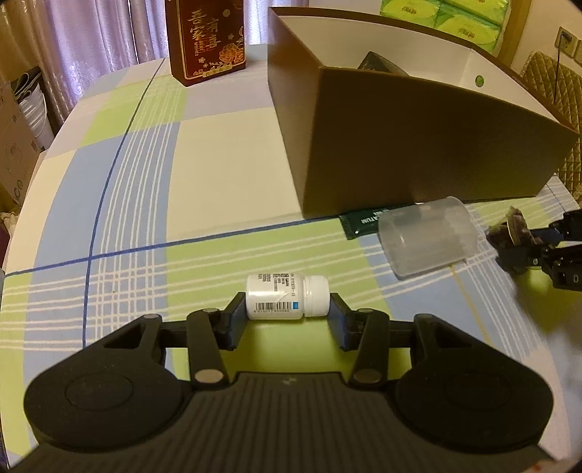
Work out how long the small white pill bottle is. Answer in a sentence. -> It's 4.6 cm long.
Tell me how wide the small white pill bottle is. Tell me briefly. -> Something like 2.7 cm.
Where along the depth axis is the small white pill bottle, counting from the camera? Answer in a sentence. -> The depth is 14.3 cm.
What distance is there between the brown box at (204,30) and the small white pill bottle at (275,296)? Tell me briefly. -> 35.5 cm
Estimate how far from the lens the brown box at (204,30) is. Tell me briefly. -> Somewhere near 28.0 cm.
